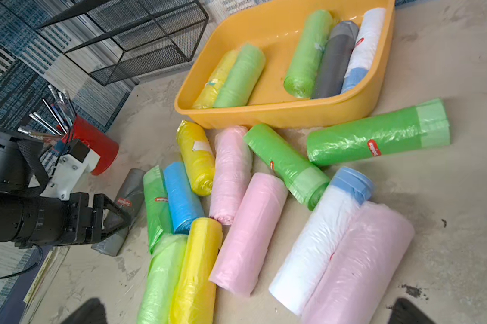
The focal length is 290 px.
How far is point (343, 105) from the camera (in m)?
0.340
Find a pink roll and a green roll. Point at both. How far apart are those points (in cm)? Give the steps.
Pink roll: at (348, 294), depth: about 25.0 cm
Green roll: at (411, 128), depth: about 30.6 cm
Difference across the image: about 16.3 cm
Depth difference = 30.6 - 25.0 = 5.6 cm
Total distance = sqrt(difference across the image^2 + depth difference^2) = sqrt(16.3^2 + 5.6^2) = 17.2 cm
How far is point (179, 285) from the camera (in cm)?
34.9
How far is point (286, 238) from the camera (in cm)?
35.6
